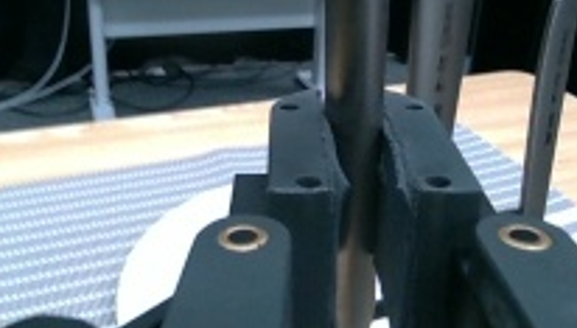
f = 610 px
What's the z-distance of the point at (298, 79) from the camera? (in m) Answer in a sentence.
The depth of the point at (298, 79) is 2.14 meters.
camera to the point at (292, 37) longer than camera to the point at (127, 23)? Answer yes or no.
yes
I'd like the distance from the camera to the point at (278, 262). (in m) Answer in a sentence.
Along the camera's viewing axis, the point at (278, 262) is 0.07 meters out.
